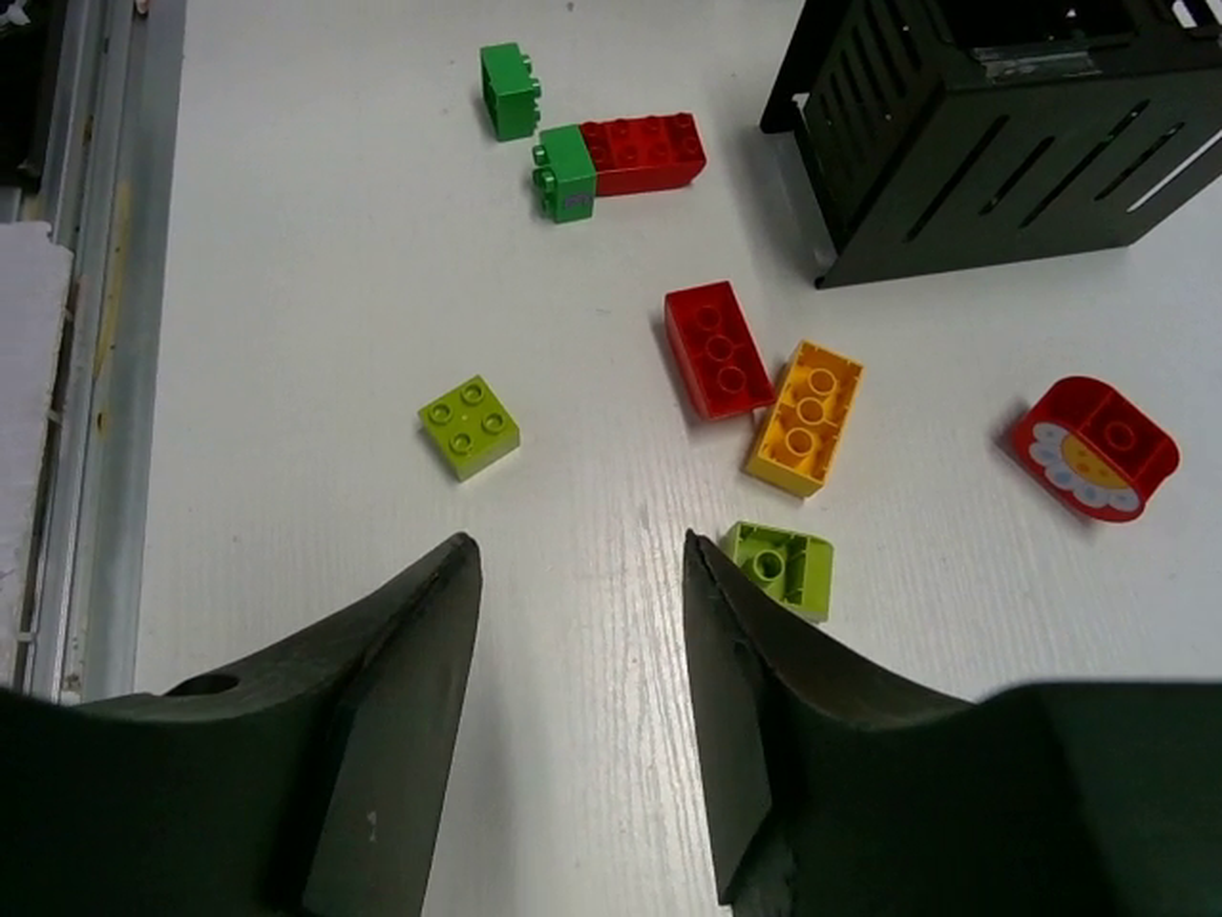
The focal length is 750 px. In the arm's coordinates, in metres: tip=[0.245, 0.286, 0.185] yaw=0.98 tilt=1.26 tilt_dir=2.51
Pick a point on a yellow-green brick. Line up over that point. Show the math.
Yellow-green brick: at (472, 430)
Where the gripper would land: (545, 657)
Offset right in the image ≈ -0.036 m
Offset up in the image ≈ 0.090 m
Image right, in the arm's axes = (cos(yaw), sin(yaw)) = (cos(0.98), sin(0.98)) = (0.557, 0.830)
Image up, in the arm's axes = (-sin(yaw), cos(yaw)) = (-0.830, 0.557)
Move = offset right · image right + offset up · image up = -0.036 · (0.557, 0.830) + 0.090 · (-0.830, 0.557) = (-0.095, 0.020) m
New position = tip + move = (0.245, 0.286) + (-0.095, 0.020) = (0.150, 0.306) m
Distance to move = √((-0.095)² + 0.020²) = 0.097 m
Lined up before the move (within 0.02 m)? 0.097 ≥ 0.02, so no
